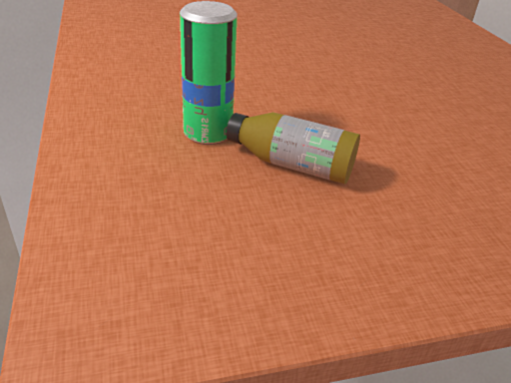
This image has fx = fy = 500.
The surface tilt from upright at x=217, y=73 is 0 deg.
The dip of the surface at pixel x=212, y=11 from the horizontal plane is 0 deg.
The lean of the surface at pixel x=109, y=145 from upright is 90 deg.
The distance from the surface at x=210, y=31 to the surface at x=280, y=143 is 4.7 inches.
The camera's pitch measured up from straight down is 53 deg.
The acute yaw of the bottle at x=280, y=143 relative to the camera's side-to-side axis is 23 deg.
